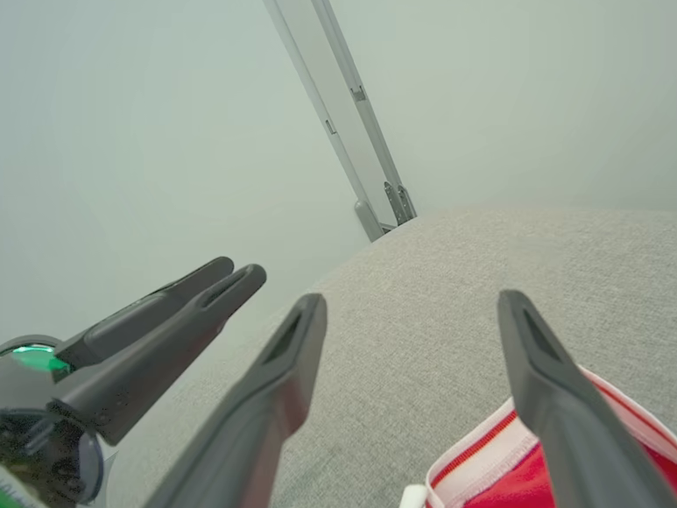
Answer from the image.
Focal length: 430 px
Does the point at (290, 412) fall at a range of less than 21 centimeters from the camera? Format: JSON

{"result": true}

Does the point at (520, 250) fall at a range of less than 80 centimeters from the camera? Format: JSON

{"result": true}

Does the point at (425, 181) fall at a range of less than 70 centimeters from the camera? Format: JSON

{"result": false}

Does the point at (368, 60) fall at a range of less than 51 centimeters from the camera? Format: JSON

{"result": false}

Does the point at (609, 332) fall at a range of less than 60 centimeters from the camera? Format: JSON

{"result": true}

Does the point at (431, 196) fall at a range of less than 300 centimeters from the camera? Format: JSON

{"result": true}

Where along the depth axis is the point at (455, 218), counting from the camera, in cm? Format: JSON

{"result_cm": 49.2}

